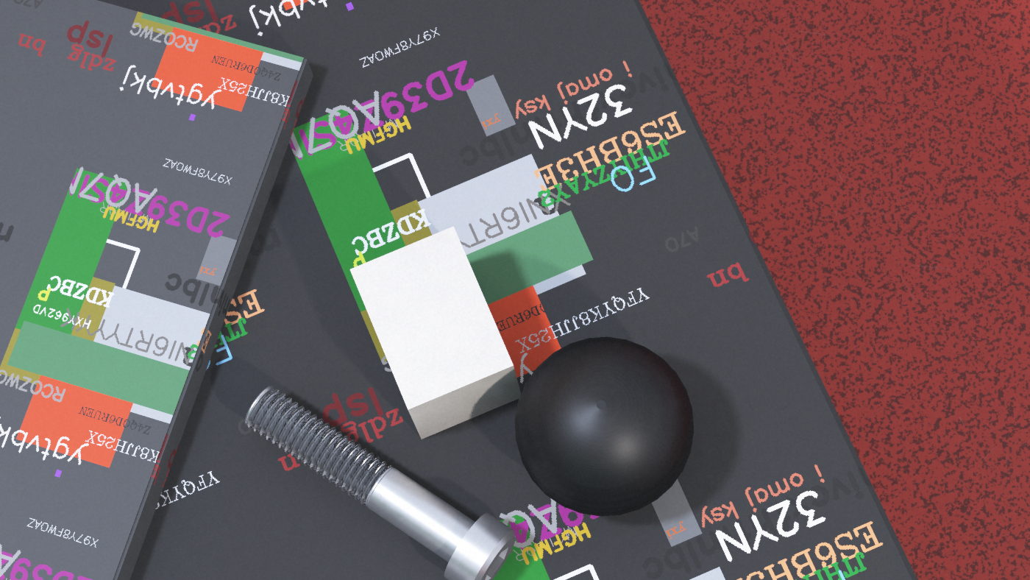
Can you tell how far the block at 437,333 is from the camera? I need it in cm.
77.1 cm
What's the range from the camera to the ball at 604,426? I need it in cm.
74.3 cm
Which of the surface at 419,302 or the surface at 921,233 is the shorter distance from the camera?
The surface at 419,302
